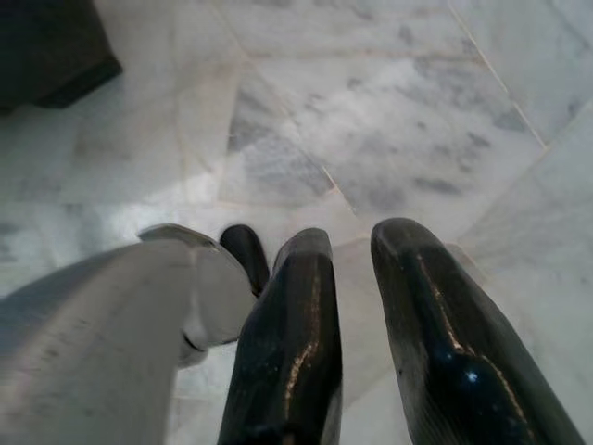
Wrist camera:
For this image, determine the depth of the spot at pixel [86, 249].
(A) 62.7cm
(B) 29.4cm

A

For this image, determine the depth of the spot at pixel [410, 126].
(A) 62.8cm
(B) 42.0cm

A

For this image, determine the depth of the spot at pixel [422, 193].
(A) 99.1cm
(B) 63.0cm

B

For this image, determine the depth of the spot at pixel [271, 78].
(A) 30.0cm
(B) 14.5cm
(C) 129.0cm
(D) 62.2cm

D

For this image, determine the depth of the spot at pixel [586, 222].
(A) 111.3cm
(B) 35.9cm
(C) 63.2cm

C

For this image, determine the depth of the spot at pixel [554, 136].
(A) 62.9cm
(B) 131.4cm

A

